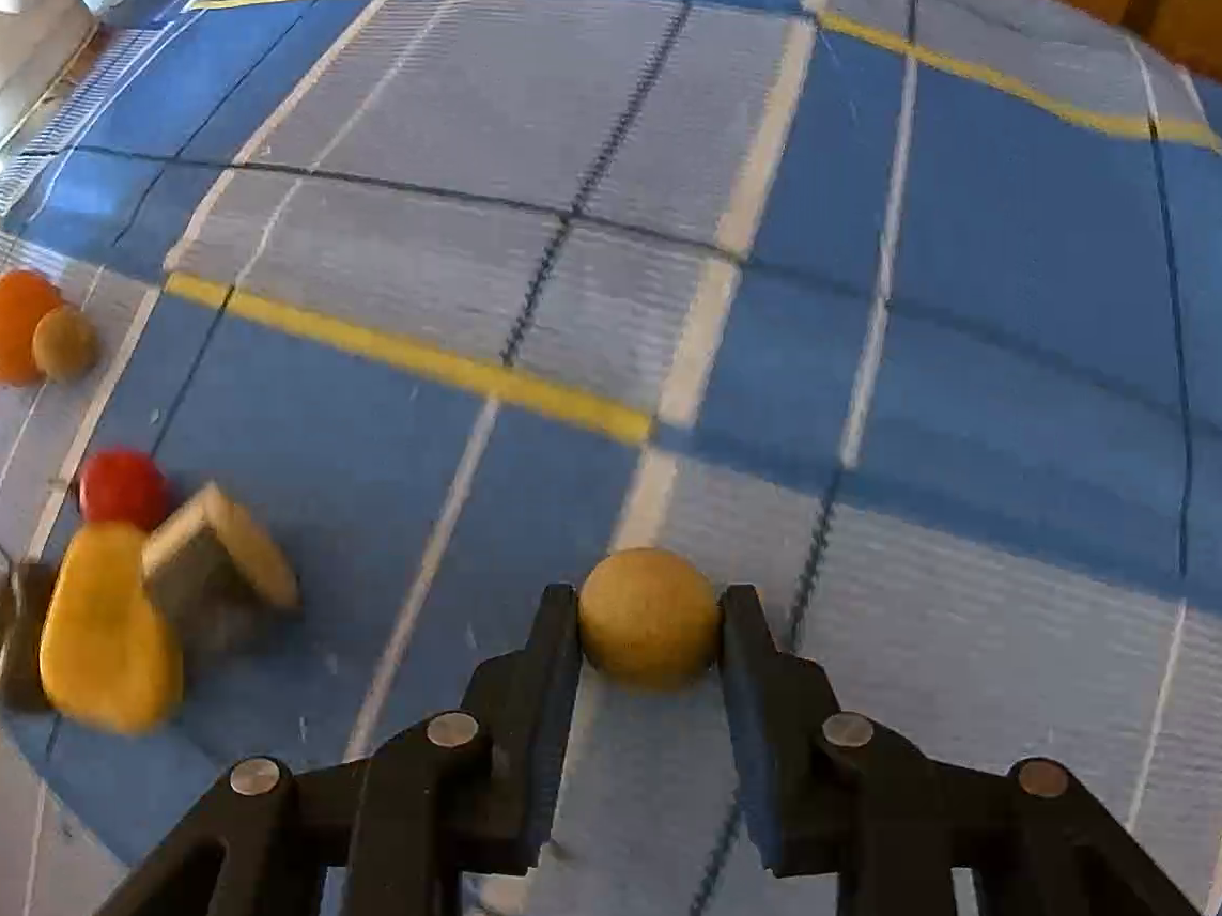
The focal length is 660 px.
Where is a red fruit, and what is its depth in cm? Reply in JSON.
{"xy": [124, 485], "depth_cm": 12.5}
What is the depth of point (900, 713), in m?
0.12
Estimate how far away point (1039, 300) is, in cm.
14.7
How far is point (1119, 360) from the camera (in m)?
0.14
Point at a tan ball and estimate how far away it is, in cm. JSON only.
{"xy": [647, 606], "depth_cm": 10.8}
